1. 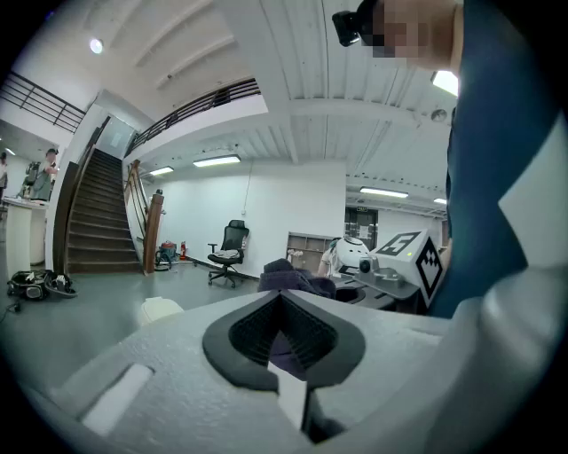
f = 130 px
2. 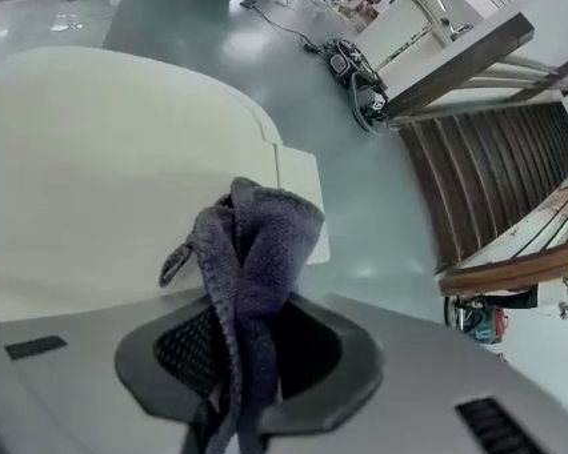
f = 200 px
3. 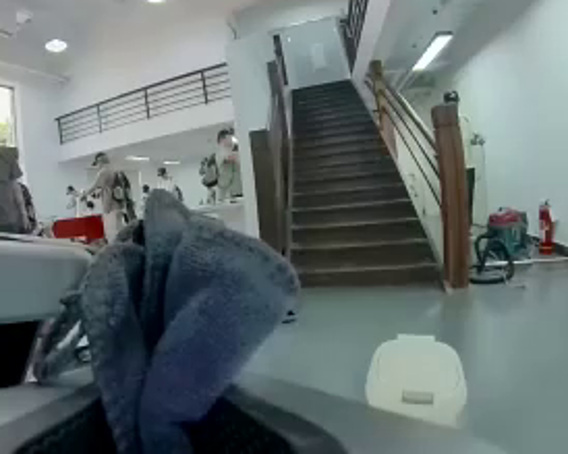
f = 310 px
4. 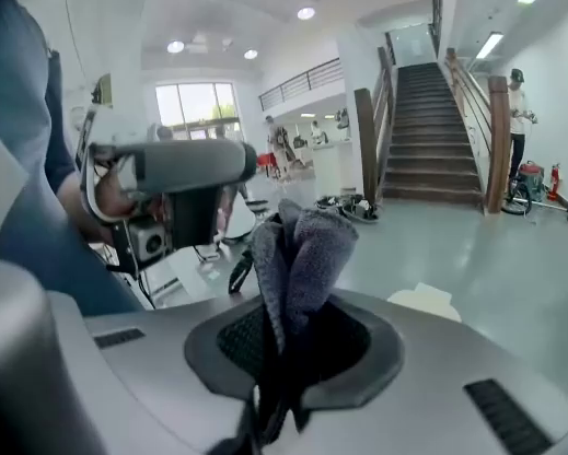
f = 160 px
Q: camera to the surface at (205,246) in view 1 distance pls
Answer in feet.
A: 9.2
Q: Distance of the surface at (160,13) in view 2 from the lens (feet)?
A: 1.5
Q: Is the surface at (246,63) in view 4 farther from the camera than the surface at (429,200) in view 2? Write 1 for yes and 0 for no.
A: 1
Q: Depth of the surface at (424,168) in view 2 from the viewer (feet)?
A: 4.6
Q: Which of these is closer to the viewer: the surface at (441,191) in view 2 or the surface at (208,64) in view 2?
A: surface at (208,64) in view 2
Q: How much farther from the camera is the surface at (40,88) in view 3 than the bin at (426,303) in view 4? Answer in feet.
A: 18.2
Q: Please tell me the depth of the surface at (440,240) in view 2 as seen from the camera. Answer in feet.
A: 4.7
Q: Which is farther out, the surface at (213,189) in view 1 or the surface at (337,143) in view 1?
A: surface at (213,189) in view 1
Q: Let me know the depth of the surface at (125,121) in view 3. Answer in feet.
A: 21.5
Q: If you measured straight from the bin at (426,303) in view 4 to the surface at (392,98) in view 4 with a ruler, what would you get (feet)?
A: 12.7
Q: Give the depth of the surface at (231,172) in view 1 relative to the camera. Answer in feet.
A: 9.5
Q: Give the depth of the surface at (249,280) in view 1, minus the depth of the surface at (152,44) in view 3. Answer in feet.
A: -12.0
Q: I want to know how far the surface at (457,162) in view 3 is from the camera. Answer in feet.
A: 7.3
